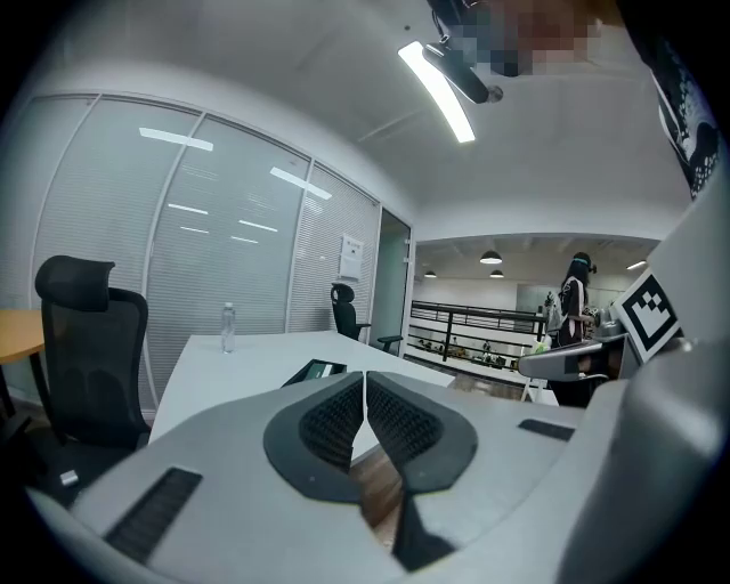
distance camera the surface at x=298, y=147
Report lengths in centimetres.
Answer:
roughly 132.2 cm
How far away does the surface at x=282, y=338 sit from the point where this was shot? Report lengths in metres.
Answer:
roughly 1.030 m
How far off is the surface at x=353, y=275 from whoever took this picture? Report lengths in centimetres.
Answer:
roughly 195.0 cm
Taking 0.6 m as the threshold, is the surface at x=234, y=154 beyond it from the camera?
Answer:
yes
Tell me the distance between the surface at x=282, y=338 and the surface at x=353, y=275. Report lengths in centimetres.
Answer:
roughly 111.6 cm
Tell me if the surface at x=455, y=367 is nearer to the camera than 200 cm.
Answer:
no
